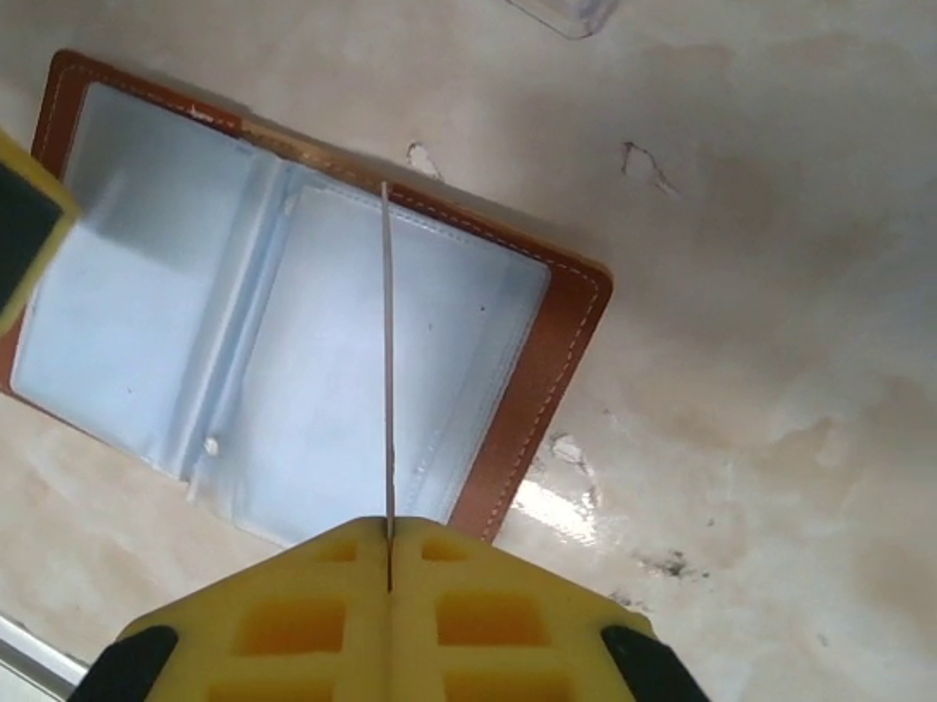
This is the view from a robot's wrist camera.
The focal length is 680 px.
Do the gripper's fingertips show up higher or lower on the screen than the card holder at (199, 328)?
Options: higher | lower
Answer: lower
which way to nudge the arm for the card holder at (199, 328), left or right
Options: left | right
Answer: left
